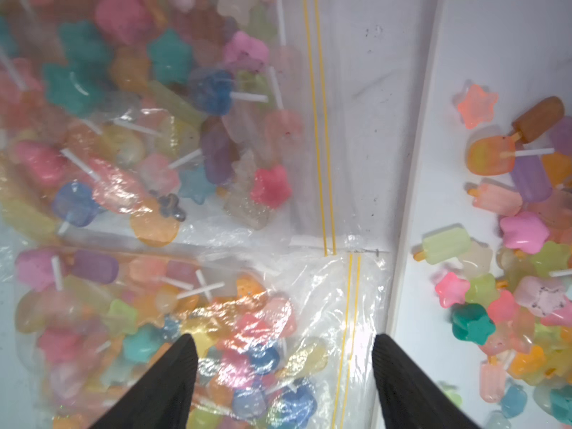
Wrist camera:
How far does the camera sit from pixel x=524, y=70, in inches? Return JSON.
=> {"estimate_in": 5.2}
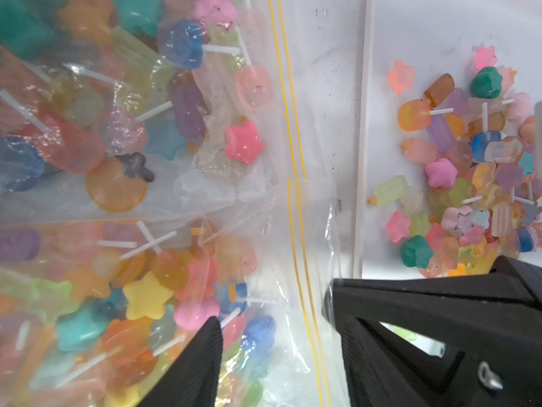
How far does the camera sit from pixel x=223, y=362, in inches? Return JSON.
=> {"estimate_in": 5.4}
